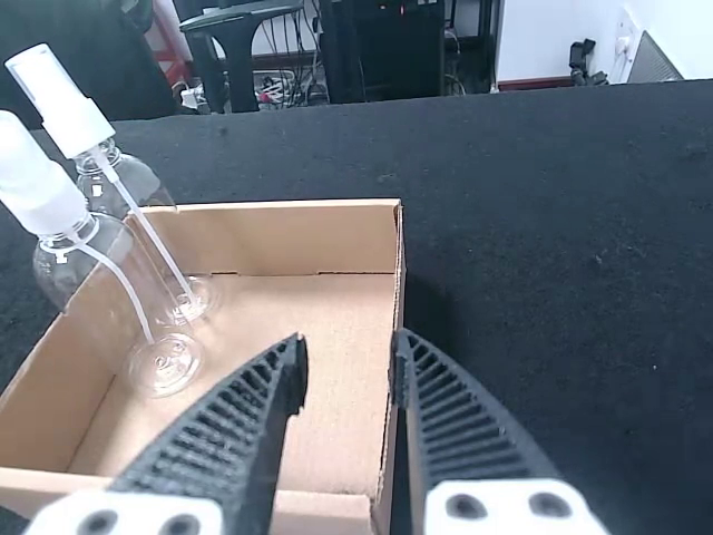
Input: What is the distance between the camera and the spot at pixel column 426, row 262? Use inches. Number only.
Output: 13.3
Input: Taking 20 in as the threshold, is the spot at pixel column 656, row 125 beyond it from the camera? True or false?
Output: False.
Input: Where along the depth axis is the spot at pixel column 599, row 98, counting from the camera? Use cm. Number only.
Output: 44.1
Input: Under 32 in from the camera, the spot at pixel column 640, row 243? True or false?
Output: True.
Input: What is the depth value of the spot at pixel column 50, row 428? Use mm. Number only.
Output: 264
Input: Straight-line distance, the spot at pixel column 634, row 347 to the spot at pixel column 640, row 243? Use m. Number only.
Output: 0.083
